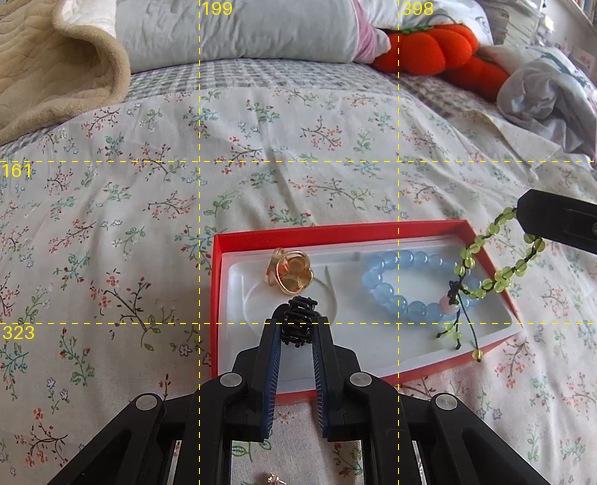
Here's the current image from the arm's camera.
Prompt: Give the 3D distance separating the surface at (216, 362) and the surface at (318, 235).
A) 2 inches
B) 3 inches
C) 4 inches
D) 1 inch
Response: C

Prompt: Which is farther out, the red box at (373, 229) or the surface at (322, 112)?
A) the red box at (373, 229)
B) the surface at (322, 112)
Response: B

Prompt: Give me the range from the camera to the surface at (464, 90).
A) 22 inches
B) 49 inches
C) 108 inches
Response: A

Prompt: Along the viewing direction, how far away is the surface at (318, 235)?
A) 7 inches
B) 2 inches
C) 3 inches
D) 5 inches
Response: A

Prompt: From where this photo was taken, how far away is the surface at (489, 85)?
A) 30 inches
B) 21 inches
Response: B

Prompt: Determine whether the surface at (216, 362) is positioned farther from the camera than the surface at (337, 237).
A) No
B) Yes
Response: A

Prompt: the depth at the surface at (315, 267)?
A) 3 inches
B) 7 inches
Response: B

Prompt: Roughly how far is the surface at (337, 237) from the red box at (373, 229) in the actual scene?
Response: 1 inch.

